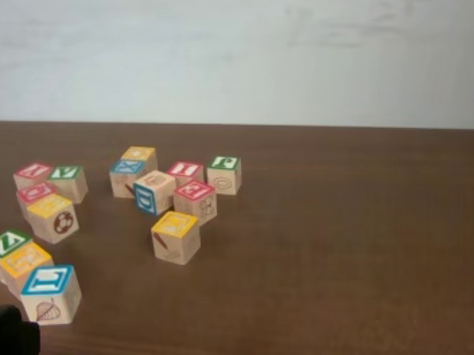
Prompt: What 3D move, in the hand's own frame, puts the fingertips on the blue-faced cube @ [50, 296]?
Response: Left: 13.3 centimeters, then down: 13.3 centimeters, then forward: 16.7 centimeters

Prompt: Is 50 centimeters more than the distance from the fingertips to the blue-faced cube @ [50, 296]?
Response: Yep

